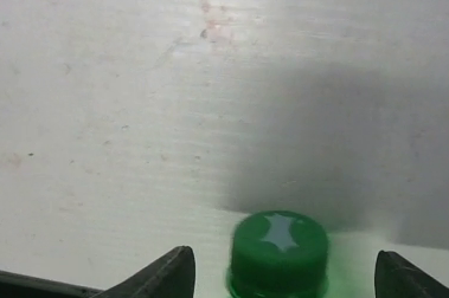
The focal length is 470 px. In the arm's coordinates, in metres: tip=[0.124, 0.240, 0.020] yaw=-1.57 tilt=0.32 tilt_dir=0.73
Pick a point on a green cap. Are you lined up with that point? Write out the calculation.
Green cap: pixel (278, 245)
Going straight down, the gripper lands at: (284, 258)
Gap right in the image ≈ -0.002 m
Gap up in the image ≈ 0.004 m
Image right, in the arm's axes = (cos(yaw), sin(yaw)) = (cos(-1.57), sin(-1.57)) = (0.001, -1.000)
Image up, in the arm's axes = (-sin(yaw), cos(yaw)) = (1.000, 0.001)
Move = gap right × image right + gap up × image up = -0.002 × (0.001, -1.000) + 0.004 × (1.000, 0.001) = (0.004, 0.002) m
Target = tip + move = (0.124, 0.240) + (0.004, 0.002) = (0.128, 0.242) m
Length of the move = √(0.004² + 0.002²) = 0.004 m
Lined up (within 0.02 m)? 0.004 < 0.02, so yes
